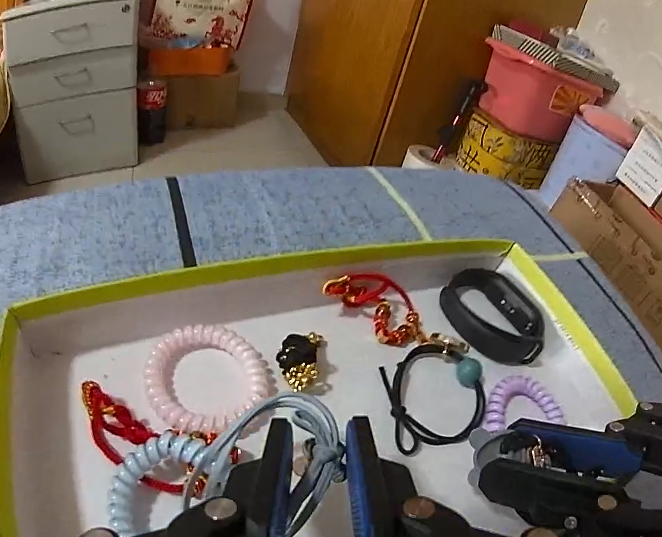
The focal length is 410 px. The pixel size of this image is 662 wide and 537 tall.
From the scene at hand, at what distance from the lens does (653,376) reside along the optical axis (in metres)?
0.23

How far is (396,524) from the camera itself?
0.231 feet

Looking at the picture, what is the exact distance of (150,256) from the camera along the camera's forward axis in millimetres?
206

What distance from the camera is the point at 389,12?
0.89m

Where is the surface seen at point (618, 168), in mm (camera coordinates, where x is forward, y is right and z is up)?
(763, 672, 262)

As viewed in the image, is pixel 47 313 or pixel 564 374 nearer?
pixel 47 313

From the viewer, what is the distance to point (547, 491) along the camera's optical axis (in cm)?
10.6

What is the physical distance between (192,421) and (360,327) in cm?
9.4

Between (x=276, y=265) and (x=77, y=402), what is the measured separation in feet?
0.35

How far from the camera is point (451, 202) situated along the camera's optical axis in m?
0.32

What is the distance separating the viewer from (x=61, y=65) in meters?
0.83

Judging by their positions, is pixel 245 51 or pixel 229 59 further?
pixel 245 51

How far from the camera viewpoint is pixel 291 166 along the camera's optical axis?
135.2cm

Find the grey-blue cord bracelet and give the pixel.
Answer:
(317, 453)

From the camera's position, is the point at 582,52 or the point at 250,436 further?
the point at 582,52

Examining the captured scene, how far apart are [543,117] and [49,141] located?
4.503 ft

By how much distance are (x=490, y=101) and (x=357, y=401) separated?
3.354 feet

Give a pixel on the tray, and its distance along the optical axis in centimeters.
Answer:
(257,268), 17.8 centimeters

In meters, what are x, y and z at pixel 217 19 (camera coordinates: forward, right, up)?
(1.205, -0.381, 0.898)
